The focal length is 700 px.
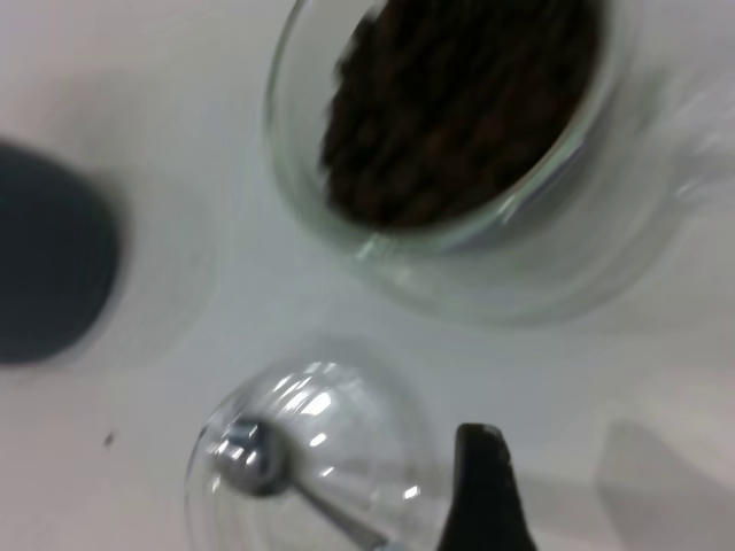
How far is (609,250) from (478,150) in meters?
0.067

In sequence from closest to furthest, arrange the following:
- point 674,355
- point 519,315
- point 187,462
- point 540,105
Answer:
1. point 540,105
2. point 674,355
3. point 519,315
4. point 187,462

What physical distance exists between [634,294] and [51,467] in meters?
0.261

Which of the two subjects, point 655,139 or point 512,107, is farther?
point 655,139

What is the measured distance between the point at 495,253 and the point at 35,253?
0.589 ft

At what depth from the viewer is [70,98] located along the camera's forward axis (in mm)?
368

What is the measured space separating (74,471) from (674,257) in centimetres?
26.0

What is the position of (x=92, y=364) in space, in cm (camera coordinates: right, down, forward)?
(-12.3, 3.8, 32.1)

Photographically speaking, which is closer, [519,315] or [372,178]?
[372,178]

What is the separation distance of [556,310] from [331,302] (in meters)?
0.084

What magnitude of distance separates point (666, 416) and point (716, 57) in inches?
4.23

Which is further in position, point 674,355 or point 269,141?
point 269,141

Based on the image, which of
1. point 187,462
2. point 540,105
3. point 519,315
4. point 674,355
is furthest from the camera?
point 187,462

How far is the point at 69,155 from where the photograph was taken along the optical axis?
358mm

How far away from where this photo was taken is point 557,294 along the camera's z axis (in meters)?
0.223

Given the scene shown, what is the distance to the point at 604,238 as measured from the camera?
0.219 meters

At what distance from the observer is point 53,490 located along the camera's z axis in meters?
0.317

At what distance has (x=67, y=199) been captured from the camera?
0.296 m

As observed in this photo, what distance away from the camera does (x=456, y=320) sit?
0.238m

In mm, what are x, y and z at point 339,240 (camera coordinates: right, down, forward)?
(-8, -16, 268)

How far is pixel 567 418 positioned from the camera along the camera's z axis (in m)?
0.215

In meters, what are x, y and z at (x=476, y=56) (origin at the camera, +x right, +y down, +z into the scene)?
(0.030, -0.058, 0.181)

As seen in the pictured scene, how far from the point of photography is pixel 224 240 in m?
0.297
